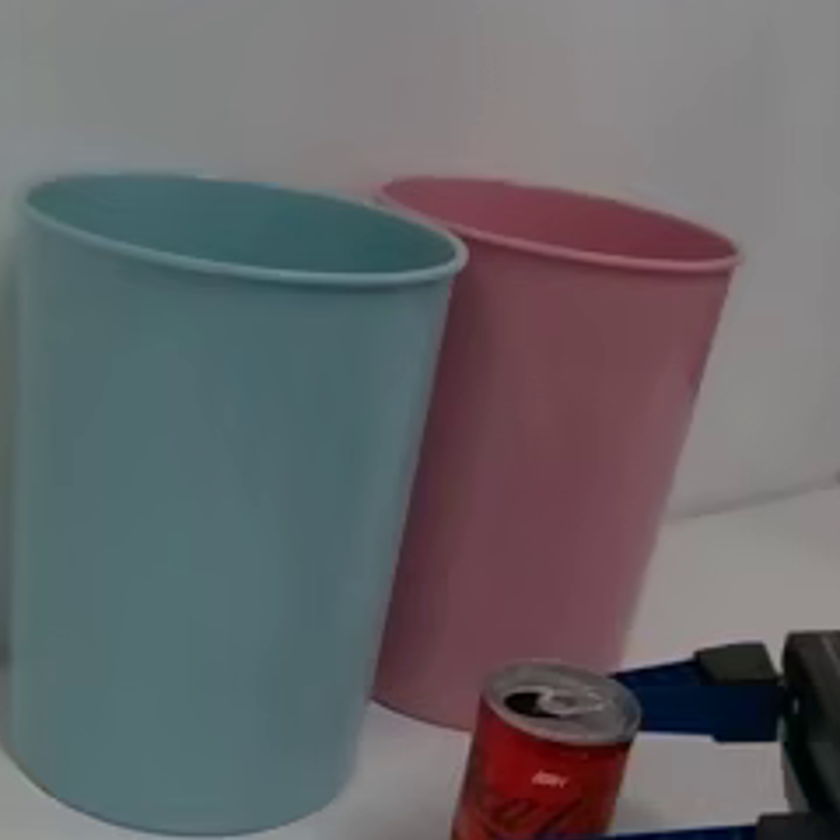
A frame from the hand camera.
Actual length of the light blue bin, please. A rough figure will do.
about 259 mm

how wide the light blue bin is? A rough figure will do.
about 134 mm

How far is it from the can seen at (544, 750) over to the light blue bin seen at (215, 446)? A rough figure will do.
about 138 mm

